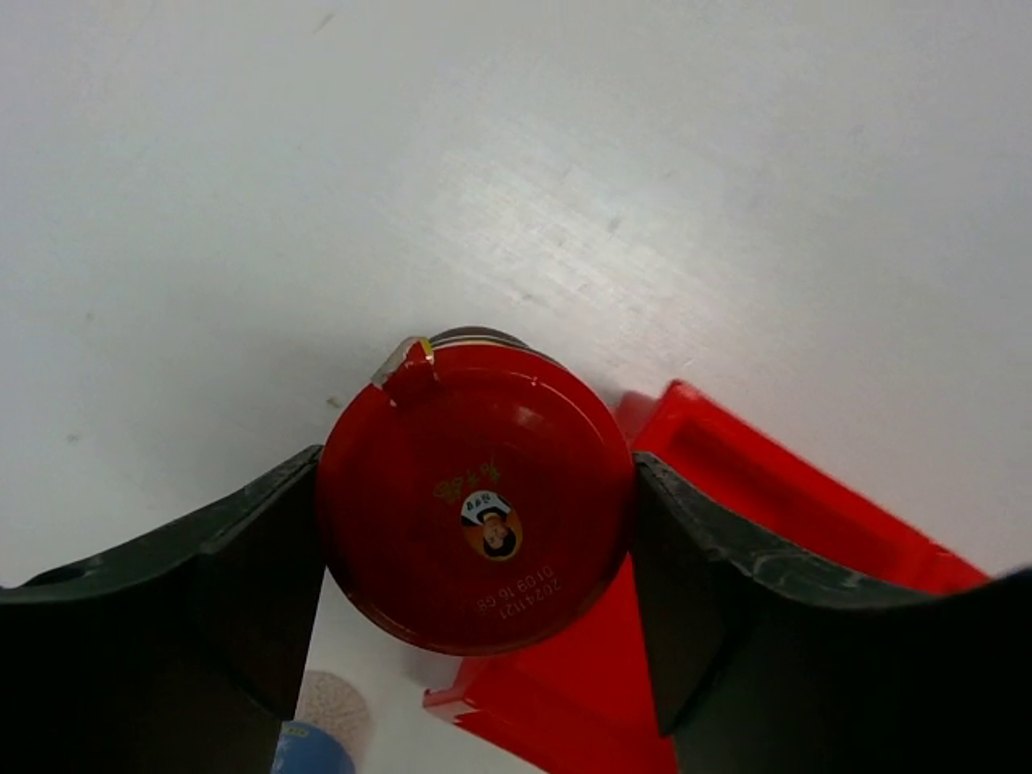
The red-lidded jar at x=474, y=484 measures 2.6 in across.
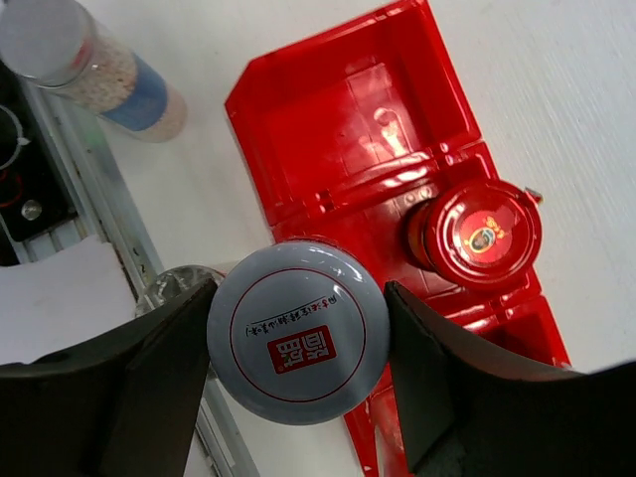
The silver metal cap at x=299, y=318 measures 2.3 in across.
